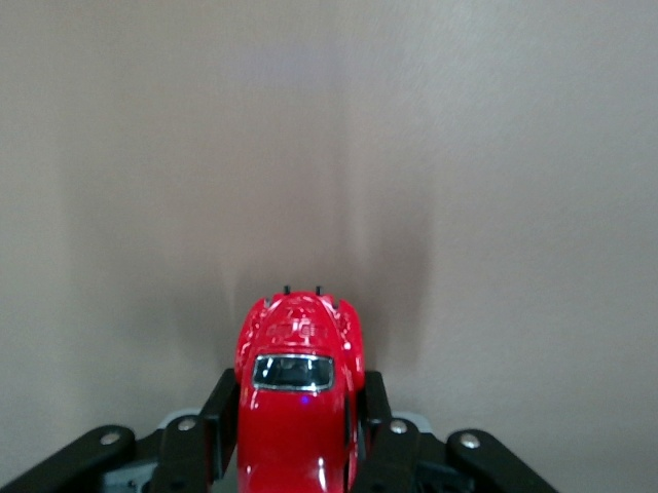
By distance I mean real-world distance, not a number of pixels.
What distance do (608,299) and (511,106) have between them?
82 mm

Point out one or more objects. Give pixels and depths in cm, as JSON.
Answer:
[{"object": "red beetle toy", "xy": [298, 390], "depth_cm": 12.6}]

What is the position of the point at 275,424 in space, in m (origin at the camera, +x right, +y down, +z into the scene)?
(-0.018, 0.056, 0.125)

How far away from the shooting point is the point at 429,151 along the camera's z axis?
0.15 metres

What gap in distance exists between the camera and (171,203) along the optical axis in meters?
0.15

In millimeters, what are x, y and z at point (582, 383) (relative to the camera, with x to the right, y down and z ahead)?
(98, 53, 153)

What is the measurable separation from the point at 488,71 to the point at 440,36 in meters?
0.02

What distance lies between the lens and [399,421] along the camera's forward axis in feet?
0.38

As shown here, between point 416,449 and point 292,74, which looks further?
point 292,74

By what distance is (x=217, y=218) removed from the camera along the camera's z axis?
0.15 m

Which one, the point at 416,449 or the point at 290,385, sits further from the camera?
the point at 290,385

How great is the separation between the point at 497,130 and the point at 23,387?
214mm

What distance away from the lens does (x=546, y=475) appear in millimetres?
161

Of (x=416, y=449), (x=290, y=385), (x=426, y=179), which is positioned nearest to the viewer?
(x=416, y=449)

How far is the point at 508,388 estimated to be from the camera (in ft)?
0.51

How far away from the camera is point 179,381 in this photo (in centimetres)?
16.0

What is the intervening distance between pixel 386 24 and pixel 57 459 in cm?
16.7

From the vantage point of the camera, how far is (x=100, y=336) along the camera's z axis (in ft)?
0.52
